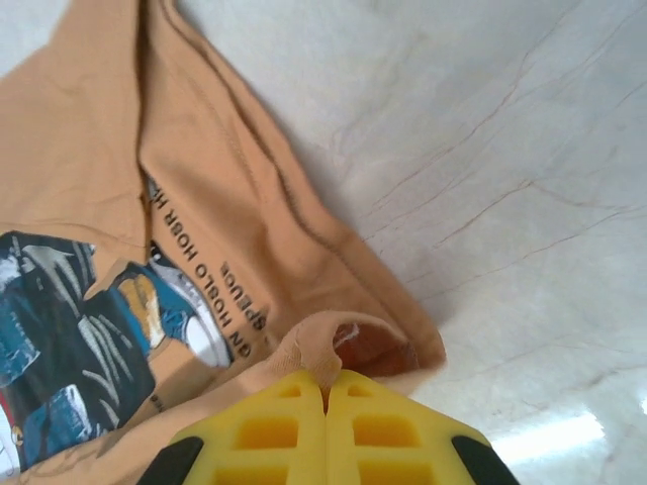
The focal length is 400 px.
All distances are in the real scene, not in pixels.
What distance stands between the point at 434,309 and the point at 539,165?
2.42 inches

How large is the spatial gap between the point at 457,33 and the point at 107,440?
26.8cm

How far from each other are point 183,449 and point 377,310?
102mm

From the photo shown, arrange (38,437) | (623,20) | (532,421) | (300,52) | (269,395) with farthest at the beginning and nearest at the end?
(38,437) → (300,52) → (532,421) → (623,20) → (269,395)

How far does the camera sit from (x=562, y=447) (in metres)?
0.134

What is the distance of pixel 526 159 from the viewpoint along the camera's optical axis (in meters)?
0.131

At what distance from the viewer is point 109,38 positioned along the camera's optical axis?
18.8 centimetres

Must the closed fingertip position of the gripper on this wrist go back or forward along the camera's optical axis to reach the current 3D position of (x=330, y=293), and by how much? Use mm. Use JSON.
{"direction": "forward", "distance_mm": 68}

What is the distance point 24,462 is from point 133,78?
26.9 cm

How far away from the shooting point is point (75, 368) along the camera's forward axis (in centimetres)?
23.6

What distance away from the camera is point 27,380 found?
0.845 feet

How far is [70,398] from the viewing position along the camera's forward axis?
24.2cm

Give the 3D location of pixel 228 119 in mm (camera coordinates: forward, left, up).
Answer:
(172, 39, 54)

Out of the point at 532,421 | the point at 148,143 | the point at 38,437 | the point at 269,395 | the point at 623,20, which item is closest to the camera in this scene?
the point at 269,395

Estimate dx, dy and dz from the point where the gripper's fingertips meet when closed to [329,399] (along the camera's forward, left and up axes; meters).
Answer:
(-0.017, 0.000, 0.005)

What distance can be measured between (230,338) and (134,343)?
2.62 inches

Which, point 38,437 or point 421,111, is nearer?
point 421,111

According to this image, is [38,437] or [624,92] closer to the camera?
[624,92]

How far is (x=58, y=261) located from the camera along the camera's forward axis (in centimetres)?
23.6

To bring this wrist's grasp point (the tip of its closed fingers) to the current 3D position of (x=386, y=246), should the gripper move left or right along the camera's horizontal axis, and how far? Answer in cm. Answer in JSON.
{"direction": "right", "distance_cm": 2.5}

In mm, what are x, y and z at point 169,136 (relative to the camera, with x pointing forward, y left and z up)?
(187, 71, 51)

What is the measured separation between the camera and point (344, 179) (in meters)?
0.160

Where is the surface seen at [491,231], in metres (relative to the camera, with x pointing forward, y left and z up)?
(0.138, -0.060, 0.004)

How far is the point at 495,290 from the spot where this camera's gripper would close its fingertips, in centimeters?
7.8

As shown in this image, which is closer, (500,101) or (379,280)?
(500,101)

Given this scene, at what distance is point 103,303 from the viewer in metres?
0.222
